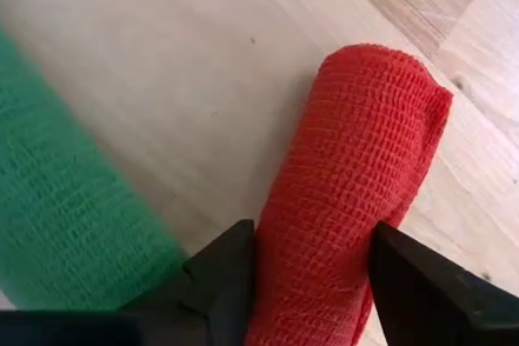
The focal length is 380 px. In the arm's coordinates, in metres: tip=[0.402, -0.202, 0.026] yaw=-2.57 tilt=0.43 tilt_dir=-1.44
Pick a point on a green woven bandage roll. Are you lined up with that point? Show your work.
Green woven bandage roll: pixel (1, 171)
Going straight down, the gripper lands at: (305, 237)
Gap right in the picture ≈ -0.069 m
Gap up in the picture ≈ 0.018 m
Picture right, in the arm's axes = (cos(yaw), sin(yaw)) = (cos(-2.57), sin(-2.57)) = (-0.841, -0.541)
Picture up, in the arm's axes = (-sin(yaw), cos(yaw)) = (0.541, -0.841)
Move = gap right * picture right + gap up * picture up = -0.069 * (-0.841, -0.541) + 0.018 * (0.541, -0.841) = (0.068, 0.022) m
Target = tip + move = (0.402, -0.202) + (0.068, 0.022) = (0.470, -0.180) m
Distance to move = sqrt(0.068^2 + 0.022^2) = 0.071 m
Lined up (within 0.02 m)? 0.071 >= 0.02, so no
